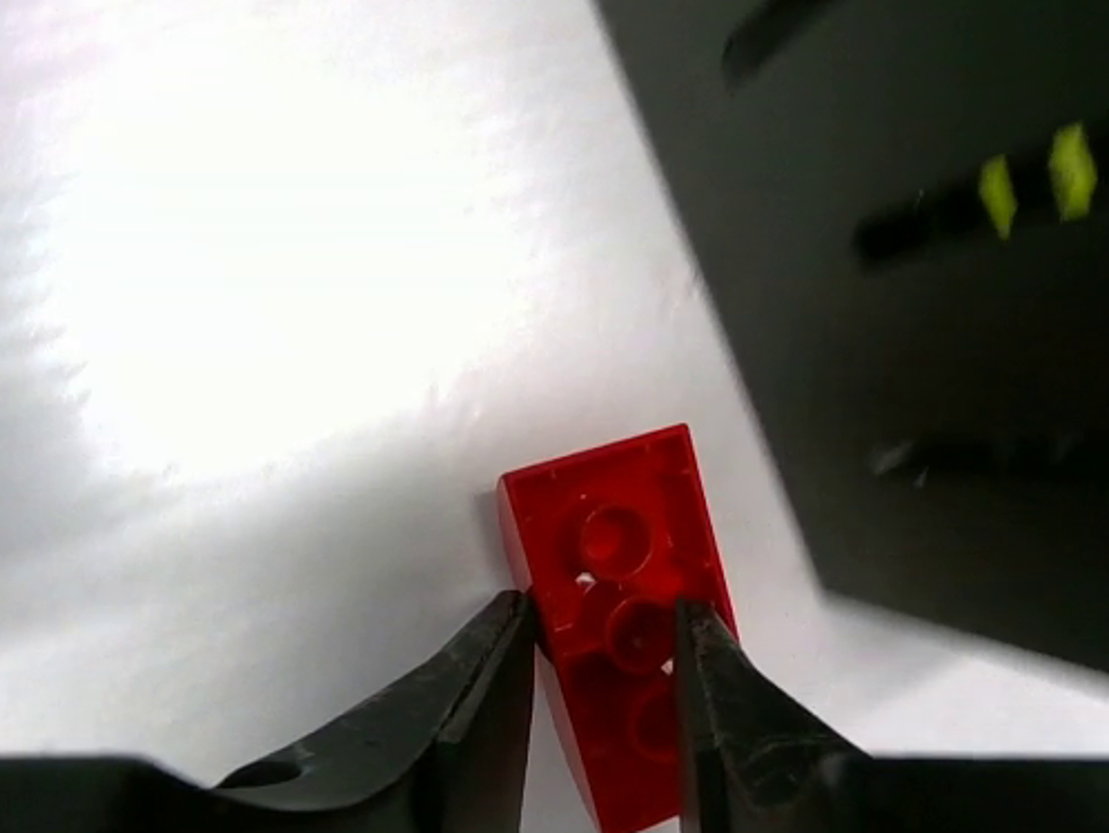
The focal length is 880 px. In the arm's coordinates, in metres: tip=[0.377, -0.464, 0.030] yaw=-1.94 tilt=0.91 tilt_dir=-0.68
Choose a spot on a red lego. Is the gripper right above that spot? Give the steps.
Red lego: pixel (604, 526)
Where the gripper would land: (604, 616)
Gap right in the image: about -0.003 m
Gap up in the image: about 0.016 m
Image right, in the arm's axes = (cos(yaw), sin(yaw)) = (cos(-1.94), sin(-1.94)) = (-0.361, -0.933)
Image up, in the arm's axes = (-sin(yaw), cos(yaw)) = (0.933, -0.361)
Move = gap right * image right + gap up * image up = -0.003 * (-0.361, -0.933) + 0.016 * (0.933, -0.361) = (0.016, -0.003) m
New position = tip + move = (0.377, -0.464) + (0.016, -0.003) = (0.393, -0.467) m
Distance to move = sqrt(0.016^2 + (-0.003)^2) = 0.016 m
Lined up (within 0.02 m)? 0.016 < 0.02, so yes
